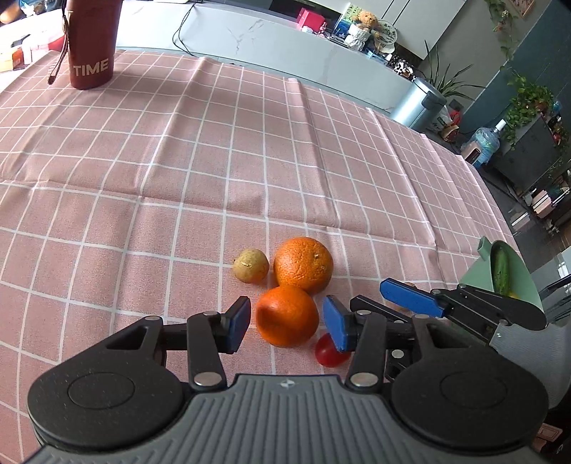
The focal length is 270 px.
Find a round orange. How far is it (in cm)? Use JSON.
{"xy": [286, 313], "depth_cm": 14.3}
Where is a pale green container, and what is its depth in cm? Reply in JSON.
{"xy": [478, 276], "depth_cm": 22.3}
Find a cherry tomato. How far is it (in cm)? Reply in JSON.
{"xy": [328, 356], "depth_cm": 17.4}
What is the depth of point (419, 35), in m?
1.334
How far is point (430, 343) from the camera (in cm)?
6.9
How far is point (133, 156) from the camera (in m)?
0.220
